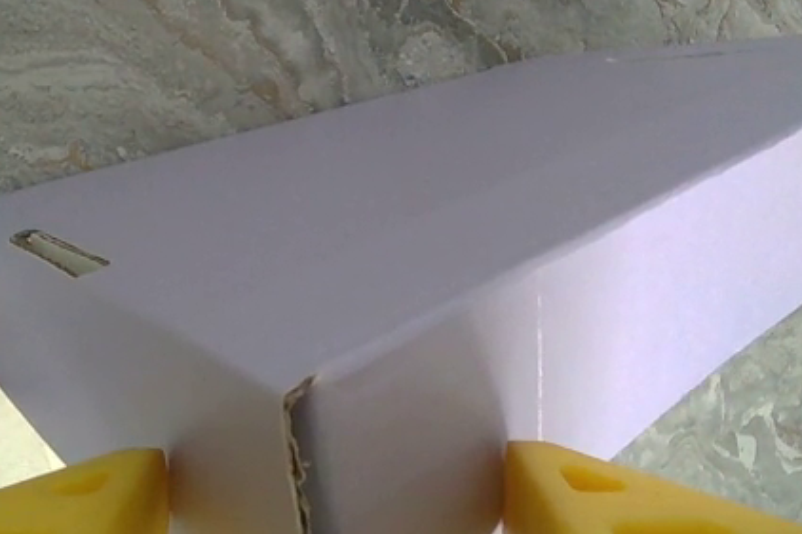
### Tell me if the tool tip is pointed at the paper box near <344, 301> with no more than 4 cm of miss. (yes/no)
yes

